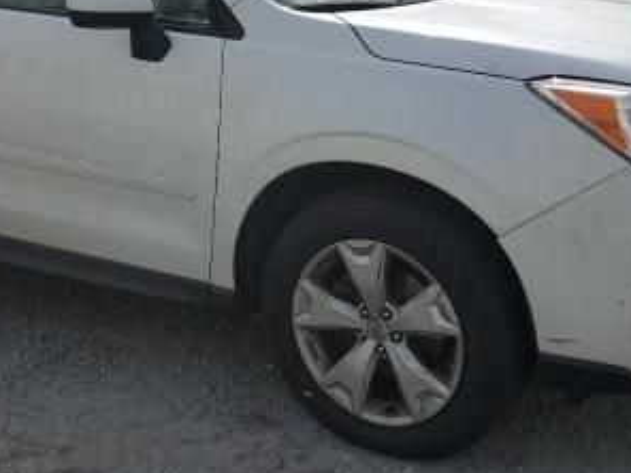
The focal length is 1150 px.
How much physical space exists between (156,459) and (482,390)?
0.98 m

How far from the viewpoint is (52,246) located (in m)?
3.87

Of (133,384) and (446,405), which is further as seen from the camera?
(133,384)

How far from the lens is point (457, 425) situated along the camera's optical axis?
3.22 metres

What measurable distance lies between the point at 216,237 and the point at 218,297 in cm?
20

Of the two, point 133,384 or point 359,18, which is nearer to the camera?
point 359,18

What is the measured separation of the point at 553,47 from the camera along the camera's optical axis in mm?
3061

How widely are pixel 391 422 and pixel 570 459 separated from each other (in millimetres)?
525

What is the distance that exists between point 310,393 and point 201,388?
543 mm

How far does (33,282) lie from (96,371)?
3.24 ft

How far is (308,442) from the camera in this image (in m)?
3.49

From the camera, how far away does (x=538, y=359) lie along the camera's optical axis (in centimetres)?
311

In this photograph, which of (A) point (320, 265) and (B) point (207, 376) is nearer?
(A) point (320, 265)

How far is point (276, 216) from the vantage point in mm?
3434

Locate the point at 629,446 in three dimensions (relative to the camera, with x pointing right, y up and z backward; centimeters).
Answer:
(91, -61, -346)

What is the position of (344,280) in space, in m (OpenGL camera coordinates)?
(0.08, -0.12, -3.34)

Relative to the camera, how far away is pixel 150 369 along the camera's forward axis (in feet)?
13.1

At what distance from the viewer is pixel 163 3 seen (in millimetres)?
3526

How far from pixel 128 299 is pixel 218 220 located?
130cm

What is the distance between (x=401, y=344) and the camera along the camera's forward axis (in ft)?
10.7

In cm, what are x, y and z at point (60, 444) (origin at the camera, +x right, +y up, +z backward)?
(-77, -63, -350)
